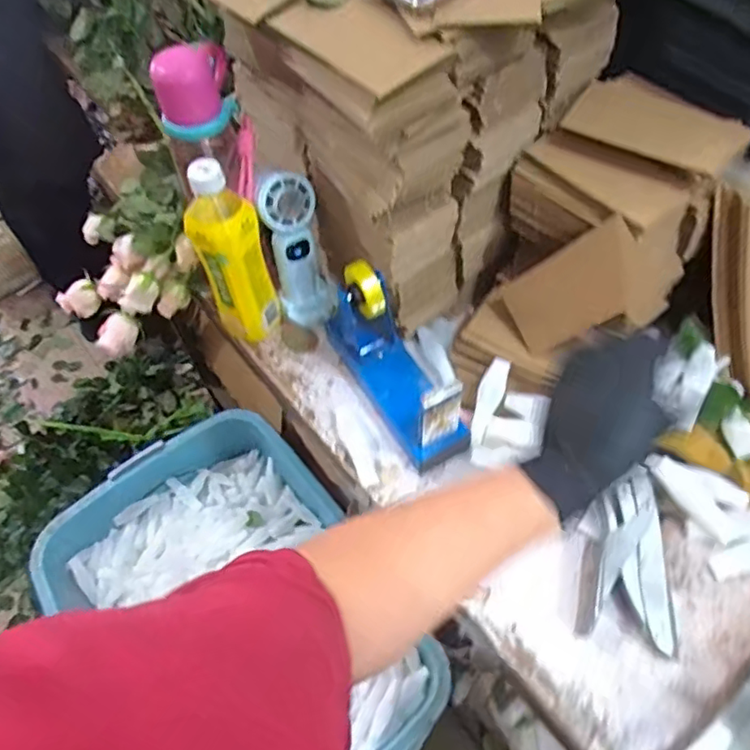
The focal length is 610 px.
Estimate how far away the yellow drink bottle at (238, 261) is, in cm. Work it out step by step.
Edges: (195, 159), (268, 335)
Physical size ~ 20.6 cm
Size in the image = sqrt((268 - 195)**2 + (335 - 159)**2) = 191 px
Distance = focal length * physical size / size in the image = 610 * 20.6 / 191 = 65.8 cm
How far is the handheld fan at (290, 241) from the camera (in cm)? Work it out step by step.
Edges: (278, 171), (317, 328)
Physical size ~ 18.4 cm
Size in the image = sqrt((317 - 278)**2 + (328 - 171)**2) = 162 px
Distance = focal length * physical size / size in the image = 610 * 18.4 / 162 = 69.3 cm
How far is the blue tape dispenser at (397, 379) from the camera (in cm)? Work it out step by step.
Edges: (343, 270), (450, 458)
Physical size ~ 22.4 cm
Size in the image = sqrt((450 - 343)**2 + (458 - 270)**2) = 216 px
Distance = focal length * physical size / size in the image = 610 * 22.4 / 216 = 63.3 cm
